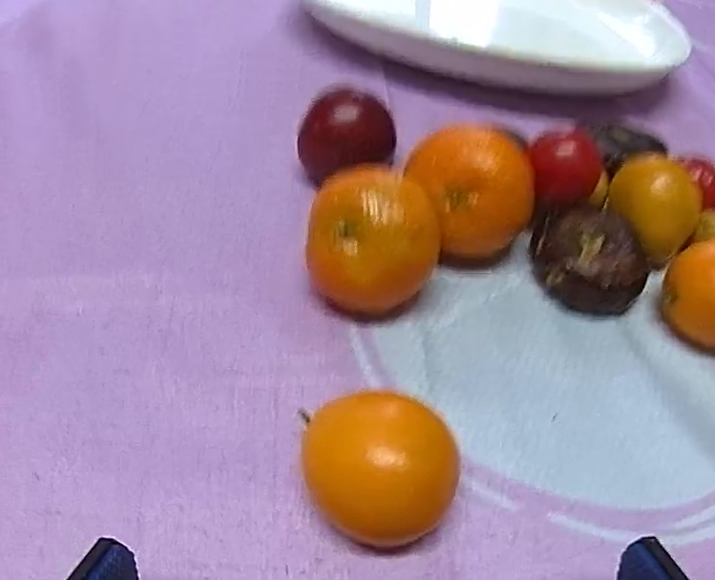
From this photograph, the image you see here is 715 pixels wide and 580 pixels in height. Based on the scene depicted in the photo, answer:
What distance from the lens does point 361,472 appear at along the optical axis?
0.366 feet

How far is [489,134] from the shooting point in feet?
0.576

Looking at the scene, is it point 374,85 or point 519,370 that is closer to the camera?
point 519,370

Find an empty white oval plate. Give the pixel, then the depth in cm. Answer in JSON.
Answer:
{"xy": [576, 59], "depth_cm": 23.6}

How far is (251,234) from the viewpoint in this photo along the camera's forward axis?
7.77 inches

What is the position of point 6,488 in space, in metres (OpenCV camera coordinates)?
(-0.094, 0.049, 0.129)

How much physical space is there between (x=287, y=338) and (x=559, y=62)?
6.79 inches

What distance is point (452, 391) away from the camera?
15.6cm

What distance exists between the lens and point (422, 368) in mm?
161

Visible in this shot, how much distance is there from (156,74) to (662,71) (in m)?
0.255

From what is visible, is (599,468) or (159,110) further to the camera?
(159,110)

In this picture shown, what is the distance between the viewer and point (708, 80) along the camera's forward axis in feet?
1.101

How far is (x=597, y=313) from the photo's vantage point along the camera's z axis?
0.175m

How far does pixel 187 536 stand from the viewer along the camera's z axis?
125 mm

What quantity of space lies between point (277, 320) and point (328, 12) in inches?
6.72

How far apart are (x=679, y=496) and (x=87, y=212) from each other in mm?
218

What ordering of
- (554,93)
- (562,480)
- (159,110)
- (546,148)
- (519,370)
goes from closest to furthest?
(562,480), (519,370), (546,148), (159,110), (554,93)

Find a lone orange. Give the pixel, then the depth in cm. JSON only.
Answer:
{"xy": [379, 467], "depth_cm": 11.2}

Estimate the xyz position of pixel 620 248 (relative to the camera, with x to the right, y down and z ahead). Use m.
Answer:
(0.084, -0.015, 0.175)
